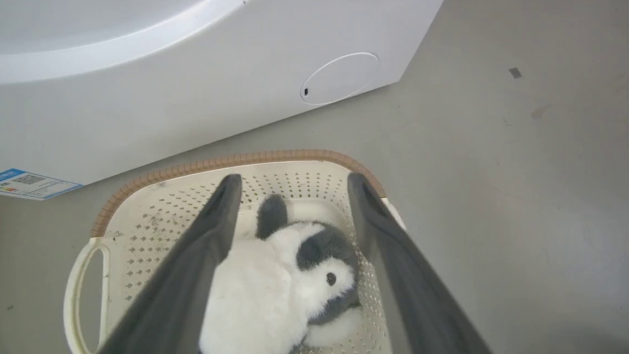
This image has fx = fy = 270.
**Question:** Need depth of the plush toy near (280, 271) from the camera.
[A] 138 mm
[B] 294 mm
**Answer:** B

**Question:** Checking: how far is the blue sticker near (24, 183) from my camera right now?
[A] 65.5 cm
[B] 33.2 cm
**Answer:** B

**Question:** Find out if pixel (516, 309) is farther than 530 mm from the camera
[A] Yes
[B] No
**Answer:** B

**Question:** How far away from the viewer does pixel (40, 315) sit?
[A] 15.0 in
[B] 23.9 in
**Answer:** A

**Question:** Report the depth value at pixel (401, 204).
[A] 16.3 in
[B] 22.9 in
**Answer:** A

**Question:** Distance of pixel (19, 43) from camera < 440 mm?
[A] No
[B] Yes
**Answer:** B

